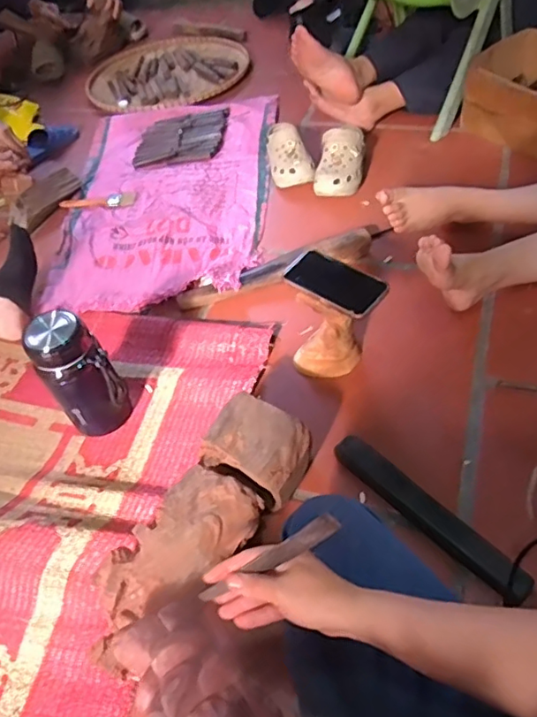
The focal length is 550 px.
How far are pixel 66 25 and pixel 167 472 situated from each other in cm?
154.1

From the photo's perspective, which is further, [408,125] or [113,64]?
[113,64]

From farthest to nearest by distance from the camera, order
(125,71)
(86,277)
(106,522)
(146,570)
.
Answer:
(125,71), (86,277), (106,522), (146,570)

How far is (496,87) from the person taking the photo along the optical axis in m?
1.130

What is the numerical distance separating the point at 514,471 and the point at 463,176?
31.16 inches

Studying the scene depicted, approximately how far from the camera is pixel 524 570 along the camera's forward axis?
0.665 m

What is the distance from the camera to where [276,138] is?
1.261 m

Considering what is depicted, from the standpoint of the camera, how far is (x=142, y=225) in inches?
47.78

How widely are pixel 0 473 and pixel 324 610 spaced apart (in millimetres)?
617

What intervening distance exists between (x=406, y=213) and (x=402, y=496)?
540mm

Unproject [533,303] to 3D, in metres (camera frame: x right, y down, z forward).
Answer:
(0.443, -0.091, 0.913)

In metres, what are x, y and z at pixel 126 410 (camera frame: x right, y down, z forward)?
(-0.238, 0.088, 0.926)

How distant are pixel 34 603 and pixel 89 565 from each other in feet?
0.267

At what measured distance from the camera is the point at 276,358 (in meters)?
0.948

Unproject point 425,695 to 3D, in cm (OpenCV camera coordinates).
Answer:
(13.7, 29.3, 47.4)

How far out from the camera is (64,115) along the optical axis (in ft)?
5.239

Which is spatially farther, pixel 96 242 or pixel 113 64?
pixel 113 64

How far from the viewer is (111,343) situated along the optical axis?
102.5 cm

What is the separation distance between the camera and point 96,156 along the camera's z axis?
4.783ft

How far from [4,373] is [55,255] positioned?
0.321 metres

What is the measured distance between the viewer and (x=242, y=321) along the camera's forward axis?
3.356 ft

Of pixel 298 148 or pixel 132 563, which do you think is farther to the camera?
pixel 298 148

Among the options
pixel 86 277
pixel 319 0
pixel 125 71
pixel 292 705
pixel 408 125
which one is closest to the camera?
pixel 292 705
